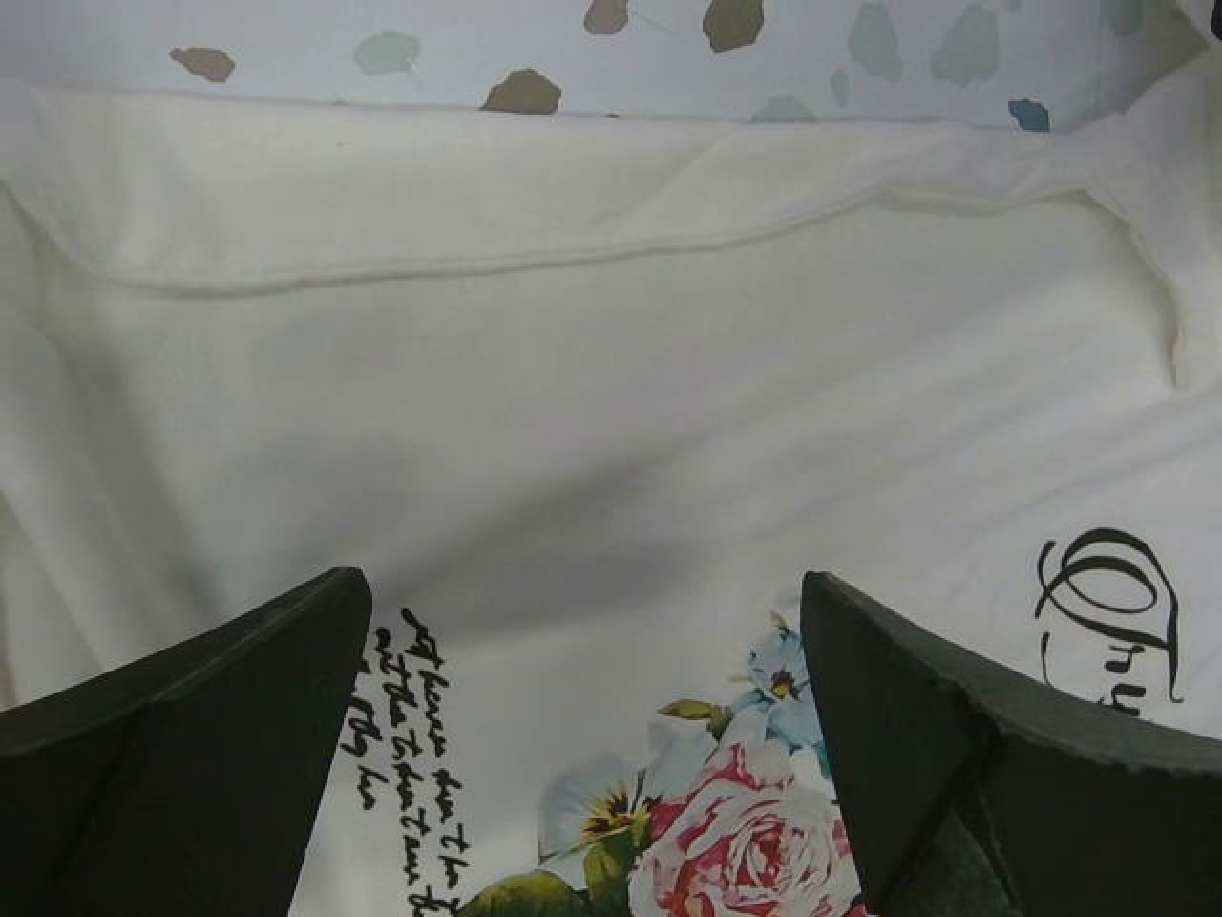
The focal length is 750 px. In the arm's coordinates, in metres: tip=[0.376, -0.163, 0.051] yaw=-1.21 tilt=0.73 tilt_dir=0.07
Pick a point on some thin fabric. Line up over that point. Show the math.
Thin fabric: at (587, 381)
Going straight down, the gripper lands at: (548, 540)
Error right in the picture ~ 0.011 m
Error up in the picture ~ 0.040 m
Picture right, in the arm's axes = (cos(yaw), sin(yaw)) = (cos(-1.21), sin(-1.21)) = (0.353, -0.936)
Picture up, in the arm's axes = (-sin(yaw), cos(yaw)) = (0.936, 0.353)
Move = error right * picture right + error up * picture up = 0.011 * (0.353, -0.936) + 0.040 * (0.936, 0.353) = (0.041, 0.004) m
Goal = tip + move = (0.376, -0.163) + (0.041, 0.004) = (0.417, -0.159) m
Length of the move = sqrt(0.041**2 + 0.004**2) = 0.041 m
Lined up before the move (within 0.02 m)? 0.041 >= 0.02, so no
